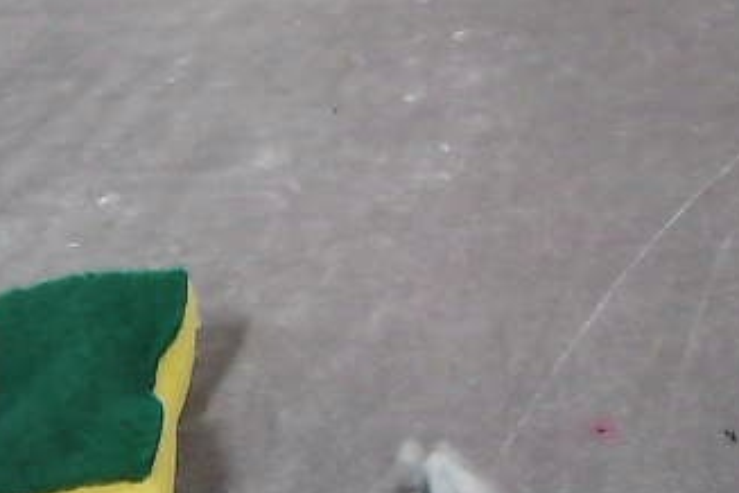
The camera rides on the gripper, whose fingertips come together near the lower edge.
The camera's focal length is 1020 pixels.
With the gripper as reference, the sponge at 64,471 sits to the left.
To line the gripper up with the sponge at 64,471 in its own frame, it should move 3.7in left and 2.7in down.
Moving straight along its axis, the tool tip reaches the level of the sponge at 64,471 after 4.5in.
